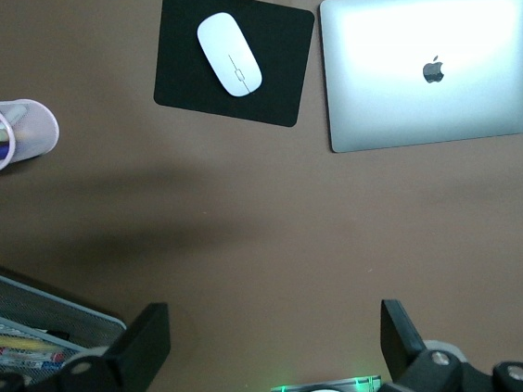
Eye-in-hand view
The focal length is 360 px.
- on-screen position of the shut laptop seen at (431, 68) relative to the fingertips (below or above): above
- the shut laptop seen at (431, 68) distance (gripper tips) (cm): 44.6
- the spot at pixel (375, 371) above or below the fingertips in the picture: below
